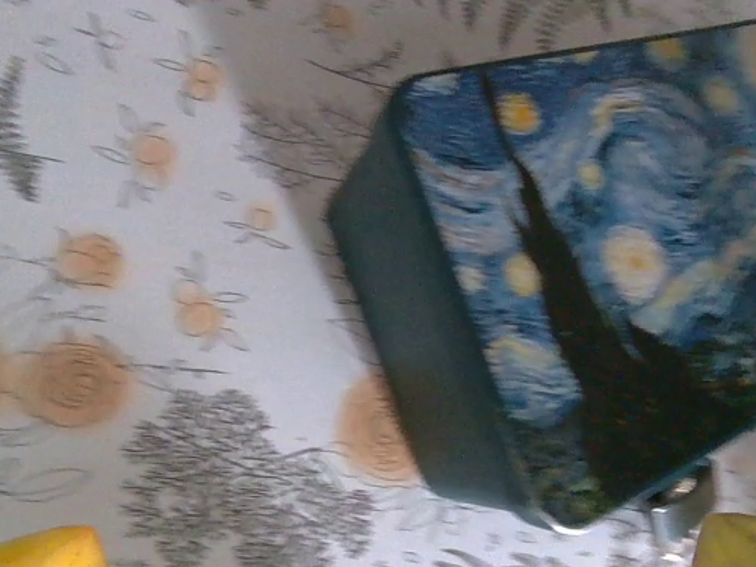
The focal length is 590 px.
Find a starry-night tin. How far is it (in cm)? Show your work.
Position in the image: (602, 247)
Opposite edges: (535, 56), (684, 475)
Span in pixels = √((684 - 535)² + (475 - 56)²) = 445 px
Actual span ≈ 12.8 cm
Distance from the camera = focal length × actual span / span in pixels = 590 × 12.8 / 445 = 17.0 cm
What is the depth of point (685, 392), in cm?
17.1
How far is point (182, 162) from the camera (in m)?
0.206
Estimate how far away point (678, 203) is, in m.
0.183
